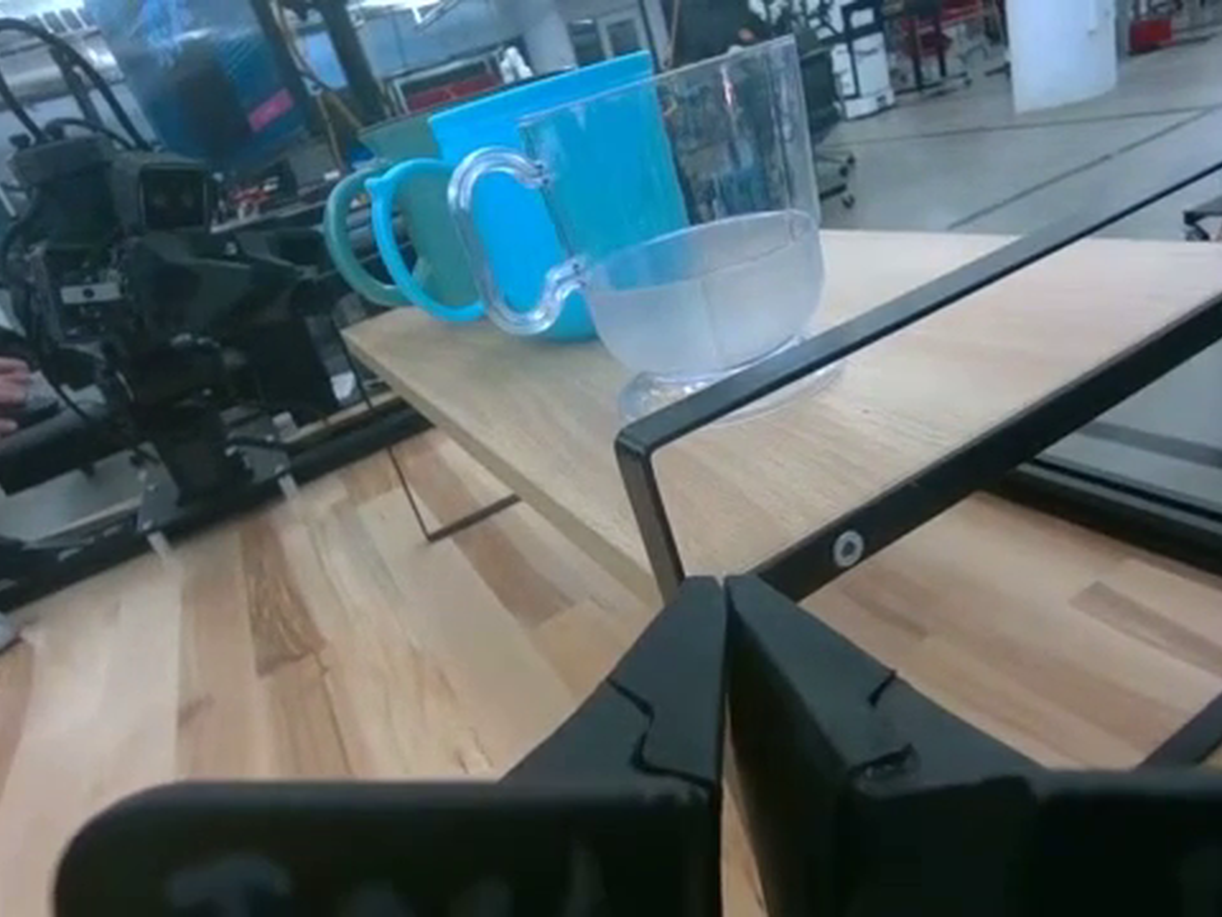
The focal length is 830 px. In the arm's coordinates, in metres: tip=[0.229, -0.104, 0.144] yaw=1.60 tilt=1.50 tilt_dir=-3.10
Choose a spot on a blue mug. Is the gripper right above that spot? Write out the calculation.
Blue mug: at (474, 126)
Spot straight below the gripper: below the picture
Error right in the picture ≈ -0.060 m
Error up in the picture ≈ 0.238 m
Picture right, in the arm's axes = (cos(yaw), sin(yaw)) = (cos(1.60), sin(1.60)) = (-0.029, 1.000)
Picture up, in the arm's axes = (-sin(yaw), cos(yaw)) = (-1.000, -0.029)
Move = error right × picture right + error up × picture up = -0.060 × (-0.029, 1.000) + 0.238 × (-1.000, -0.029) = (-0.236, -0.067) m
Goal = tip + move = (0.229, -0.104) + (-0.236, -0.067) = (-0.007, -0.171) m
Length of the move = √((-0.236)² + (-0.067)²) = 0.245 m
Lined up (within 0.02 m)? 0.245 ≥ 0.02, so no
